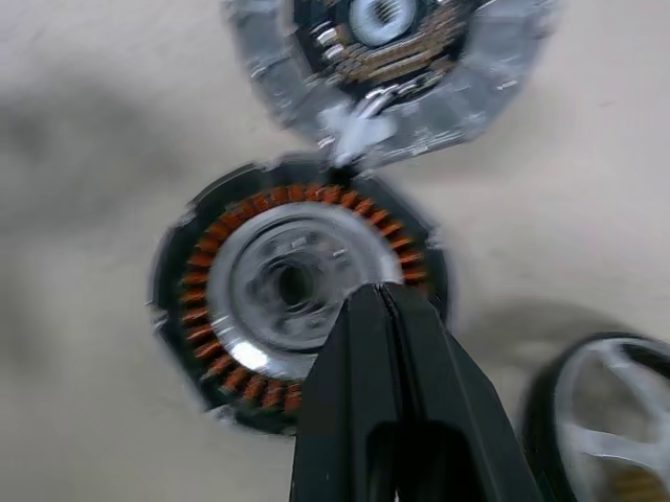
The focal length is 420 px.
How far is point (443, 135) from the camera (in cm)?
13.4
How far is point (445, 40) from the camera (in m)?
0.12
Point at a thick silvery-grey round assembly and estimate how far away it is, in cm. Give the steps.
Position in the image: (462, 54)
Edges: (257, 82), (523, 82)
Span in the image = 523 − 257 = 266 px
Real span ≈ 8.3 cm
Distance = focal length × real span / span in the image = 420 × 8.3 / 266 = 13.1 cm
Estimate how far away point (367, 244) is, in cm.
13.8
